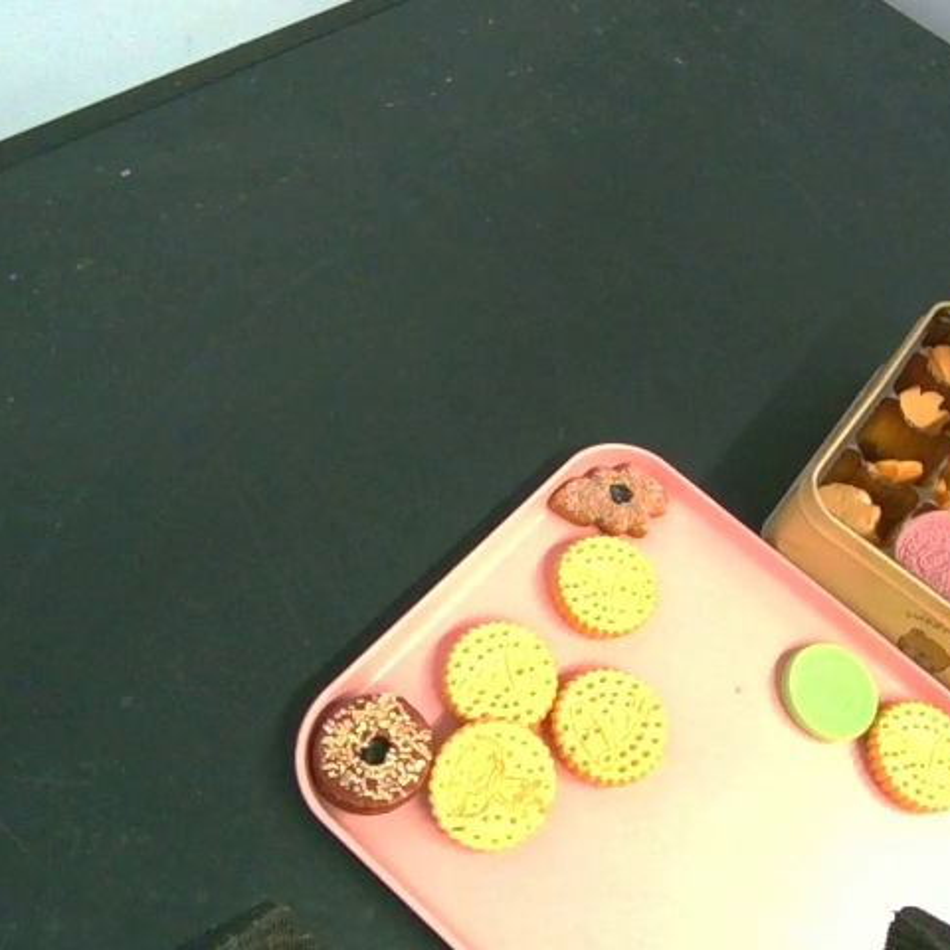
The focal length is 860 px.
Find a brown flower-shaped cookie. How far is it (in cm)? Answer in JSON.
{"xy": [610, 499], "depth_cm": 40.3}
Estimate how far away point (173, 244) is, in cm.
43.3
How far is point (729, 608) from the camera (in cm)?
39.9
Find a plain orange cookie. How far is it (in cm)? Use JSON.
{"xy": [610, 711], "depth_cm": 35.0}
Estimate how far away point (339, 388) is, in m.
0.413
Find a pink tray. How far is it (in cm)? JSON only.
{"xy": [749, 852], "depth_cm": 34.6}
